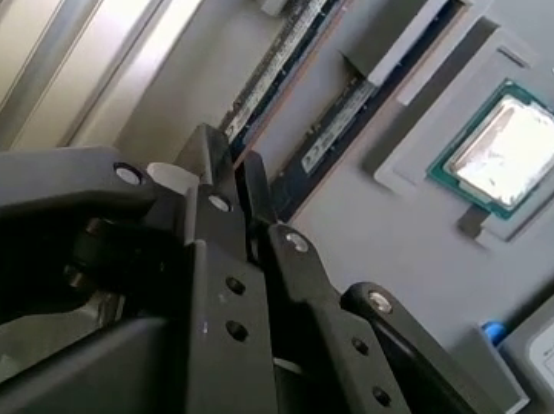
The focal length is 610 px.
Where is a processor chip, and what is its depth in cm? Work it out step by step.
Pixel: (514, 140)
Edges: (467, 198), (547, 107)
Apparent span = sqrt((547 - 467)^2 + (198 - 107)^2) = 121 px
Actual span: about 3.6 cm
Depth = focal length * actual span / apparent span = 610 * 3.6 / 121 = 18.1 cm
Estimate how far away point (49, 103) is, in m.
0.194
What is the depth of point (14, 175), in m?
0.092
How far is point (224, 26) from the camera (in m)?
0.180
